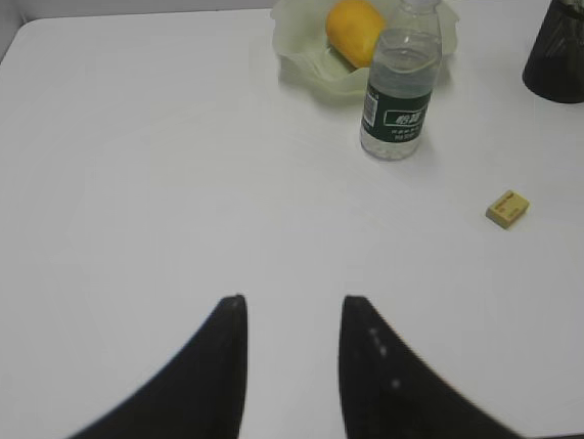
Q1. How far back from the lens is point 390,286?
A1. approximately 40.4 cm

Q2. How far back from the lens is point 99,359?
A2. approximately 36.4 cm

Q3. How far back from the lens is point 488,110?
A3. approximately 54.2 cm

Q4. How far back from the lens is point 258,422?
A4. approximately 33.8 cm

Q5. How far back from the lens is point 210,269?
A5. approximately 41.2 cm

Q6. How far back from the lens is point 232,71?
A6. approximately 58.6 cm

